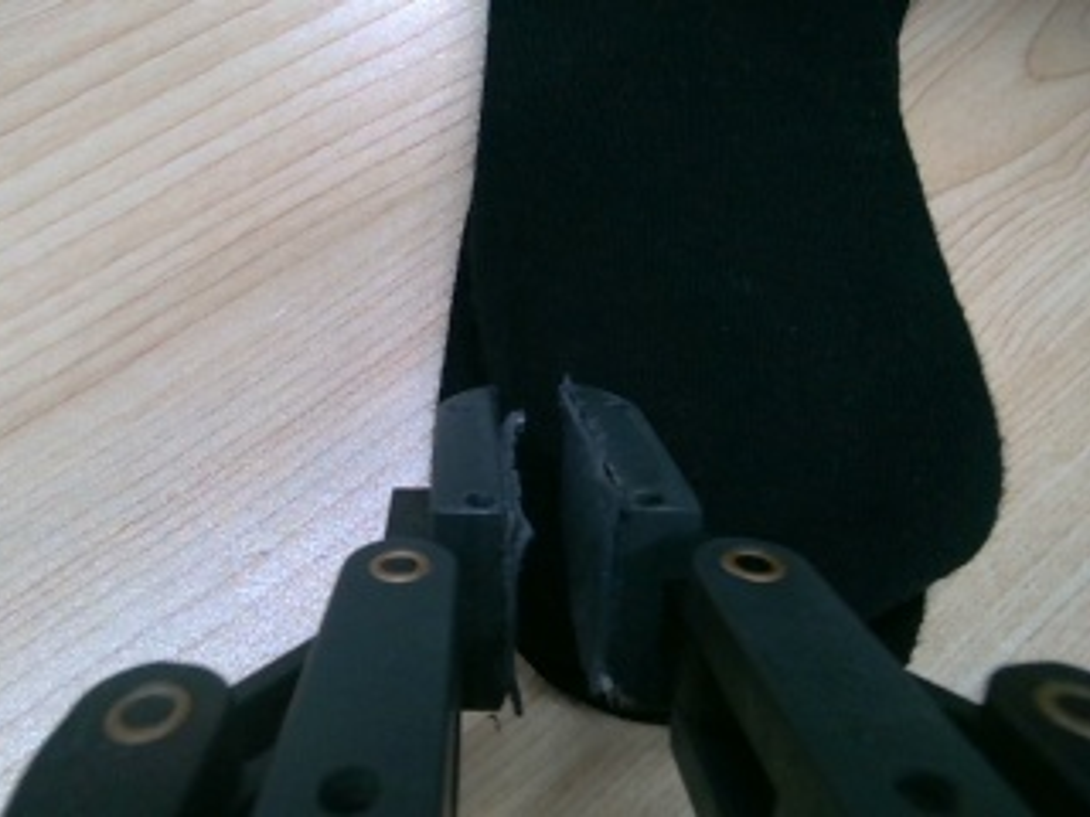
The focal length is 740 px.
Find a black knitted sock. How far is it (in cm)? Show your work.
Pixel: (699, 267)
Endpoints: (447, 358), (954, 298)
Apparent size = √((954 - 447)² + (358 - 298)²) = 511 px
Real size ≈ 8.8 cm
Depth = focal length × real size / apparent size = 740 × 8.8 / 511 = 12.7 cm
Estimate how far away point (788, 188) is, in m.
0.13
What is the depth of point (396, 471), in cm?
12.3
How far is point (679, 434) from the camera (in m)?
0.11
